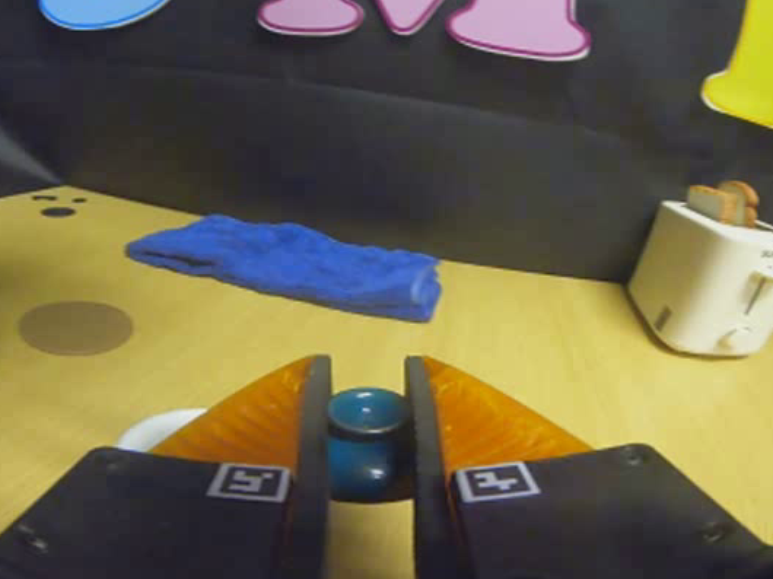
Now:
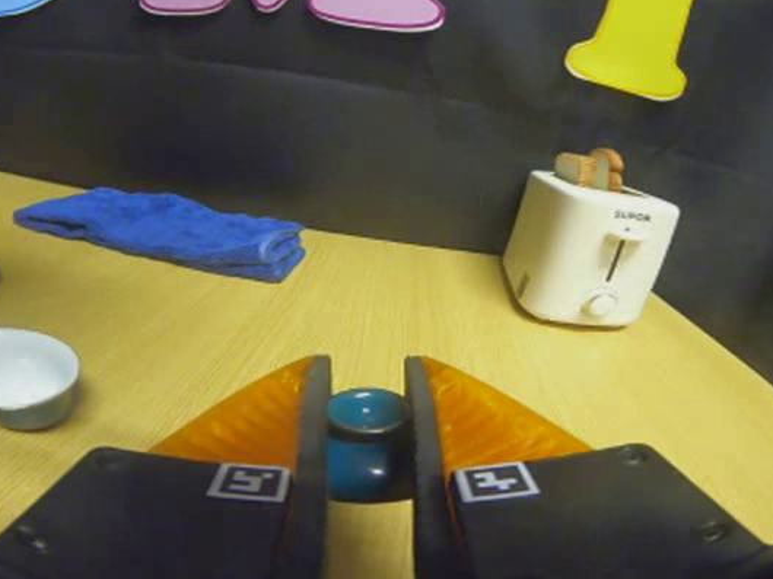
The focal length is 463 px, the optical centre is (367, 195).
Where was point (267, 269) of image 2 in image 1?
[418, 310]
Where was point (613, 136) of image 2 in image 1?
[738, 167]
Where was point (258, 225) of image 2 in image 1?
[393, 259]
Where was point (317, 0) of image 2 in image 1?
[457, 24]
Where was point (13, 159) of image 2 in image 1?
[110, 181]
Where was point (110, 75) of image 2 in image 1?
[224, 95]
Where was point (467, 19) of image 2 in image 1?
[606, 47]
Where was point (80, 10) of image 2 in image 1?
[185, 26]
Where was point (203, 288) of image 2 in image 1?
[355, 332]
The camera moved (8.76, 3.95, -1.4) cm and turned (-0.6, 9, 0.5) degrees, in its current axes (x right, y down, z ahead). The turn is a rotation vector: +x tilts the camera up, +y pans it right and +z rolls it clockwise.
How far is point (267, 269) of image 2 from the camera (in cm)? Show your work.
In image 1: (418, 310)
Lens distortion: too large to triangulate
Estimated depth ≈ 48.0 cm
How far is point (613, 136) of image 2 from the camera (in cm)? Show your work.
In image 1: (738, 167)
Lens distortion: too large to triangulate
Estimated depth ≈ 57.6 cm
